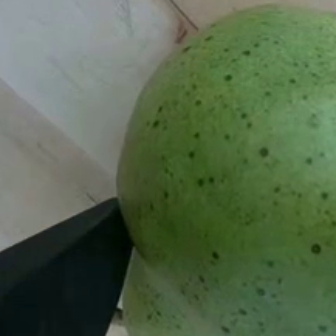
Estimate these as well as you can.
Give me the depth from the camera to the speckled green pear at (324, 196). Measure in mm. Around 73 mm
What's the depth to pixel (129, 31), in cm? Around 13.1 cm
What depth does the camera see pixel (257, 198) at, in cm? Around 7.7 cm
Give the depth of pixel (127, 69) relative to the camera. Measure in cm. Around 13.4 cm
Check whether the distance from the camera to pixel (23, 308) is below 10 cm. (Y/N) Y
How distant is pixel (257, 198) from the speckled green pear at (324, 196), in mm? Around 10 mm
